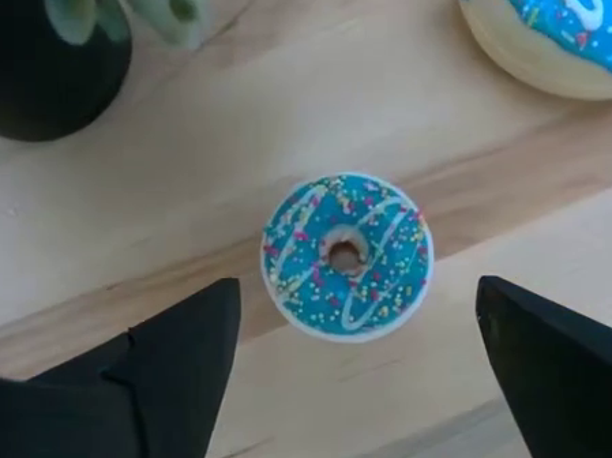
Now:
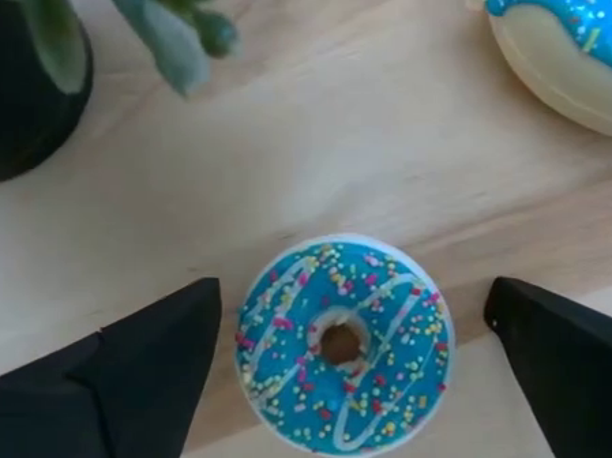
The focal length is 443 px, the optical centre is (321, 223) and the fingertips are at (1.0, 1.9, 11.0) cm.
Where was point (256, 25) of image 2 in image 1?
[269, 6]
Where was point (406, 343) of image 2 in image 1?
[396, 248]
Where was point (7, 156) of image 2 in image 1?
[60, 118]
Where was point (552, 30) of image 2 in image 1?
[505, 10]
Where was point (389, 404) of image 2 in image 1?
[383, 292]
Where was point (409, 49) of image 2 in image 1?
[395, 28]
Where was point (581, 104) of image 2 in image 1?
[529, 68]
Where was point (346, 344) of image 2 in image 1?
[349, 257]
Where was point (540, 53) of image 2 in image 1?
[497, 28]
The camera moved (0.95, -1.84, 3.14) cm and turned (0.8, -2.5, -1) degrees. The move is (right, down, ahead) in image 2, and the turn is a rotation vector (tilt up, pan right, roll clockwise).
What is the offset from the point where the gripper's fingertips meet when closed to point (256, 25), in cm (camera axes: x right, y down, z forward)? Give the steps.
Match in image 1: (269, 6)
Lens distortion: small
Without the rotation = (269, 6) rotated by (-0.8, 2.5, 1) degrees = (292, 14)
Parallax in x = 292 - 256 = 36 px
Pixels from centre = 292 - 321 = -29 px
Depth = (focal length * move right - pixels from centre * move ahead) / parallax = (443 * 0.95 - (-29) * 3.14) / 36 = (420.85 - (-91.06)) / 36 = 511.91 / 36 = 14.2 cm
Right of the camera = (x - centre x) * depth / focal length = (256 - 321) * 14.2 / 443 = -2.1 cm
Down from the camera = (y - centre y) * depth / focal length = (25 - 223) * 14.2 / 443 = -6.3 cm
From the fingertips = (right, down, depth) - fingertips = (-2.1, -6.3, 14.2) - (1.0, 1.9, 11.0) = (-3.1, -8.2, 3.2) cm
Is that point where the fingertips would close? no
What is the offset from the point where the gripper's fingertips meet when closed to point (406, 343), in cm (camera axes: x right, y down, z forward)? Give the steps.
Match in image 1: (396, 248)
Lens distortion: small
Without the rotation = (396, 248) rotated by (-0.8, 2.5, 1) degrees = (416, 256)
Parallax in y = 256 - 343 = -87 px
Pixels from centre = 256 - 223 = 33 px
Depth = (focal length * move down - pixels from centre * move ahead) / parallax = (443 * (-1.84) - 33 * 3.14) / (-87) = (-815.12 - 103.62) / (-87) = -918.74 / (-87) = 10.6 cm
Right of the camera = (x - centre x) * depth / focal length = (406 - 321) * 10.6 / 443 = 2.0 cm
Down from the camera = (y - centre y) * depth / focal length = (343 - 223) * 10.6 / 443 = 2.9 cm
From the fingertips = (right, down, depth) - fingertips = (2.0, 2.9, 10.6) - (1.0, 1.9, 11.0) = (1.0, 1.0, -0.4) cm
Is that point where the fingertips would close? yes
